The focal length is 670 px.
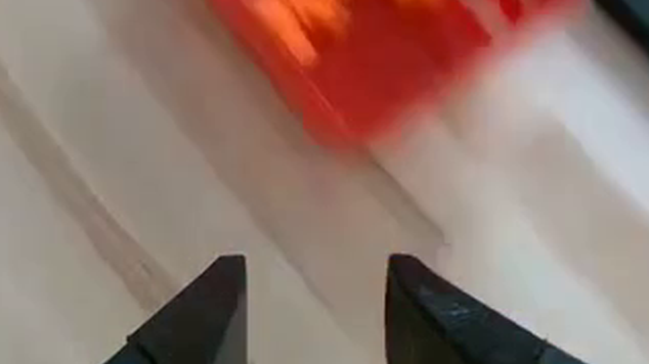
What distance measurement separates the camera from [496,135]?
0.949 feet

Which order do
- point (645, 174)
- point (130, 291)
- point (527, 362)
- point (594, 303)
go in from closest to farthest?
1. point (527, 362)
2. point (130, 291)
3. point (594, 303)
4. point (645, 174)

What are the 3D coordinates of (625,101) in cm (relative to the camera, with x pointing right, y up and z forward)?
(13.1, 3.5, 30.3)

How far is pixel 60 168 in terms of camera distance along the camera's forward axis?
10.16 inches

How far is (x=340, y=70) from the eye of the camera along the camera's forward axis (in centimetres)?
28.5

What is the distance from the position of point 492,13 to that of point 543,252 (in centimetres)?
10.1

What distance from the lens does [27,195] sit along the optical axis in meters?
0.253

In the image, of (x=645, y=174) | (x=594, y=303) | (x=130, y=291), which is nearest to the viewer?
(x=130, y=291)

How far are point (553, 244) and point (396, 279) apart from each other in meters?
0.196

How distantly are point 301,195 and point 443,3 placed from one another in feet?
0.350

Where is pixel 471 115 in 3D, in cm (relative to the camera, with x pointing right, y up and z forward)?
(6.2, 2.8, 29.1)

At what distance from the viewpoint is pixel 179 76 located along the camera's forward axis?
27.7cm

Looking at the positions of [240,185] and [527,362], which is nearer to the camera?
[527,362]

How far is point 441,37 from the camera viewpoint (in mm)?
296

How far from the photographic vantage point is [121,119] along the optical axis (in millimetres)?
268

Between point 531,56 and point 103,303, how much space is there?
0.688ft

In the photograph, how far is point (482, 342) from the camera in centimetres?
7.8

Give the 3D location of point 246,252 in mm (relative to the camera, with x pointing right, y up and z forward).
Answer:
(-31, -27, 259)

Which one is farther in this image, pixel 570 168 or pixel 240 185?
pixel 570 168

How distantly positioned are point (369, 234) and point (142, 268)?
3.53 inches

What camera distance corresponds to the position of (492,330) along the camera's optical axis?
0.082 meters

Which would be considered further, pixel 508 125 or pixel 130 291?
pixel 508 125

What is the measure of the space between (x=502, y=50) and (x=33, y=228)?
187mm
